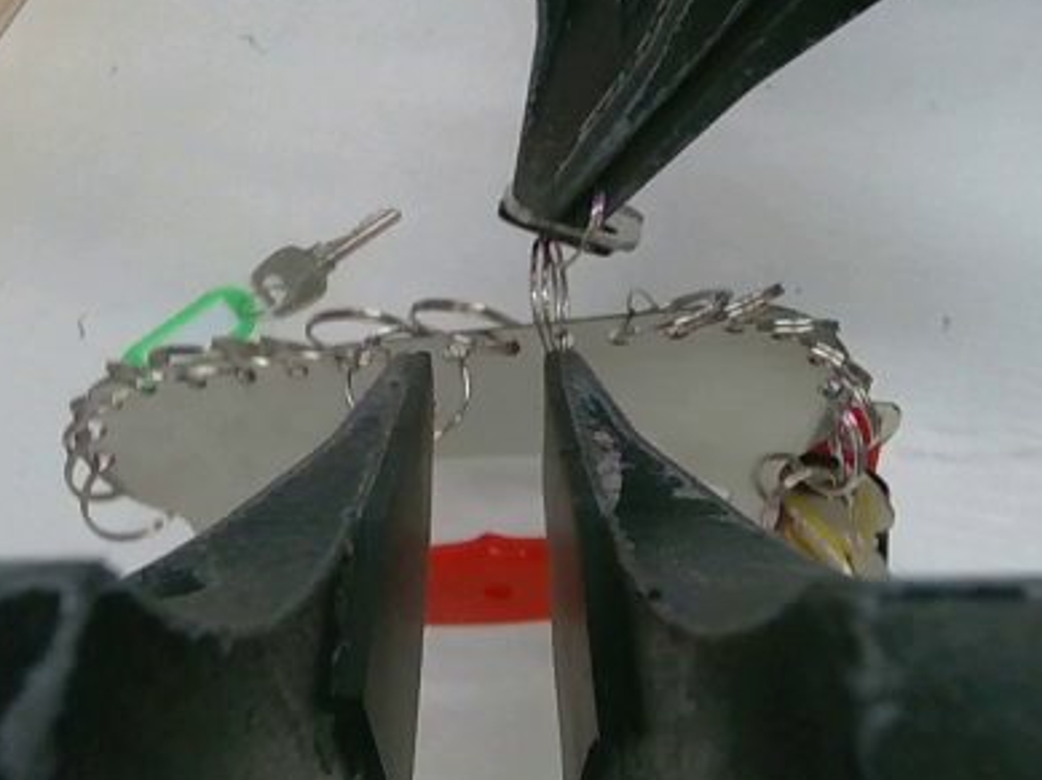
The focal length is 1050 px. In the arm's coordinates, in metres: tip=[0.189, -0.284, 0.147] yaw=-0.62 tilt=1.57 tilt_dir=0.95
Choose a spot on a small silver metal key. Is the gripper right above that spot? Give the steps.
Small silver metal key: at (290, 277)
Spot straight below the gripper: (596, 665)
Gap right in the image ≈ -0.089 m
Gap up in the image ≈ 0.125 m
Image right, in the arm's axes = (cos(yaw), sin(yaw)) = (cos(-0.62), sin(-0.62)) = (0.814, -0.581)
Image up, in the arm's axes = (-sin(yaw), cos(yaw)) = (0.581, 0.814)
Move = gap right · image right + gap up · image up = -0.089 · (0.814, -0.581) + 0.125 · (0.581, 0.814) = (0.000, 0.153) m
New position = tip + move = (0.189, -0.284) + (0.000, 0.153) = (0.189, -0.131) m
Length of the move = √(0.000² + 0.153²) = 0.153 m
Lined up (within 0.02 m)? 0.153 ≥ 0.02, so no
